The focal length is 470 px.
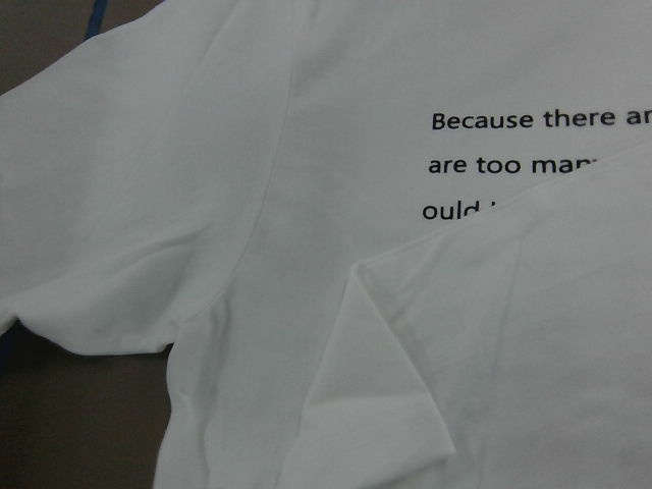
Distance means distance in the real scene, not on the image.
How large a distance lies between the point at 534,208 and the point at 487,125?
0.05 m

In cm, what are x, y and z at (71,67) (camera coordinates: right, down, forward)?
(-16.6, -11.4, 30.4)

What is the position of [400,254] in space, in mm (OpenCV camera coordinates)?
(34, 5, 215)

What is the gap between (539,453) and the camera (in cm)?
17.8

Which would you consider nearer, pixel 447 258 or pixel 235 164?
pixel 447 258

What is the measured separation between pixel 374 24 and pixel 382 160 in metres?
0.08

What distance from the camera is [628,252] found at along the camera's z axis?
0.19 m

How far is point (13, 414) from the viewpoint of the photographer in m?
0.24

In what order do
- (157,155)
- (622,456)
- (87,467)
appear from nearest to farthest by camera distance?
(622,456), (87,467), (157,155)

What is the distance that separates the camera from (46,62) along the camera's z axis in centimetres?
31.3

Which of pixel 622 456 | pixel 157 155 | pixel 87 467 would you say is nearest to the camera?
pixel 622 456

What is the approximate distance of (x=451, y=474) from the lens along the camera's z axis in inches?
7.22

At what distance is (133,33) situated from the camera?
11.76 inches

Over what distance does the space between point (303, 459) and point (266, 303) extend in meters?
0.07

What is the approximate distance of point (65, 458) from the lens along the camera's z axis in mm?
231

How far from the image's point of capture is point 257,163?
248mm

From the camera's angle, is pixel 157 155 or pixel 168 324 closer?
pixel 168 324

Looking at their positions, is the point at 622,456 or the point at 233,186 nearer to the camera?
the point at 622,456

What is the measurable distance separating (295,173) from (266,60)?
0.07 meters

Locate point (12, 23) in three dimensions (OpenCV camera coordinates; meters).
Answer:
(-0.225, -0.157, 0.334)

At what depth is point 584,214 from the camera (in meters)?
0.20

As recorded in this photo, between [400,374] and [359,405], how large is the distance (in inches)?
0.87

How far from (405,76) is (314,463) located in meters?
0.19
